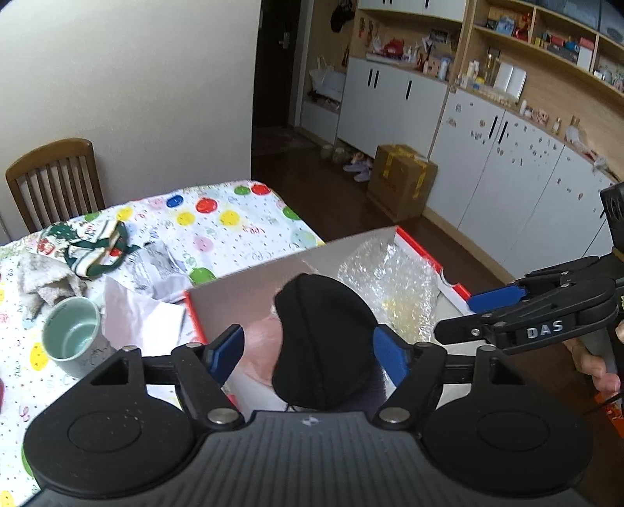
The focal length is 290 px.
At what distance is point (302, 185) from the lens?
2.163 meters

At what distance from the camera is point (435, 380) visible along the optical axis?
0.073 metres

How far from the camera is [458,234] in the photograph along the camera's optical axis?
1.832 m

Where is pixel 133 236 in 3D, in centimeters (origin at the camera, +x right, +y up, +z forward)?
(-31.7, 4.3, 46.2)

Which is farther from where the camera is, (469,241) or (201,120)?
(469,241)

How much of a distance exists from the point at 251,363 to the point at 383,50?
8.861 ft

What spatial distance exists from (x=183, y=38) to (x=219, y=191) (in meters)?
0.809

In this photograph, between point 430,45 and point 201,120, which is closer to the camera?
point 201,120

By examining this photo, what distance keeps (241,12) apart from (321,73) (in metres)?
1.952

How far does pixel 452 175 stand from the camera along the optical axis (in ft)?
5.659

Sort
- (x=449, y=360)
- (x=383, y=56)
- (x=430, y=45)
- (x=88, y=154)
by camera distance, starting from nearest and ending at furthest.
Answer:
(x=449, y=360), (x=88, y=154), (x=430, y=45), (x=383, y=56)

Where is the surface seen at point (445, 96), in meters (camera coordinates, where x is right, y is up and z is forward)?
(0.891, 1.064, 1.536)

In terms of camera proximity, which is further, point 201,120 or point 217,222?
point 201,120

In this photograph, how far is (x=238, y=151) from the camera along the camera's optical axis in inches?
52.14

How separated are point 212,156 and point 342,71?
6.302ft

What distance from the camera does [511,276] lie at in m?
1.550

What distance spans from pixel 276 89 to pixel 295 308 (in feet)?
10.250

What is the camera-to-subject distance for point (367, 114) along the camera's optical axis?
2164 mm

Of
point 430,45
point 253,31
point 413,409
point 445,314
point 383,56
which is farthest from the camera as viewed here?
point 383,56

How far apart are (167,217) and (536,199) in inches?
69.39

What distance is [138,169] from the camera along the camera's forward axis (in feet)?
3.527

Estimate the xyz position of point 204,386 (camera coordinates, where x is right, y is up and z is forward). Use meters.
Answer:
(-0.029, -0.035, 0.072)

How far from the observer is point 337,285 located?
0.249 metres
